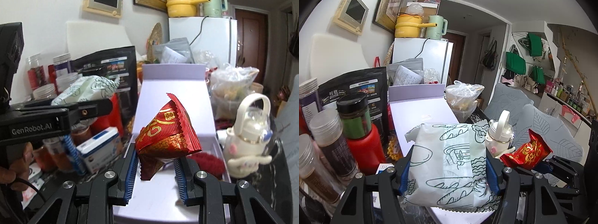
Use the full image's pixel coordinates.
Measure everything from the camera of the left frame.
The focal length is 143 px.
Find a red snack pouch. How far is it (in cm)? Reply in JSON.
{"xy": [168, 132], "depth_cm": 8.6}
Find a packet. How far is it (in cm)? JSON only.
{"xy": [87, 88], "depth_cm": 14.1}
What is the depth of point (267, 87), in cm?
265.3
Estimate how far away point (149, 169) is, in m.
0.107
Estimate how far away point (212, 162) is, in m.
0.259
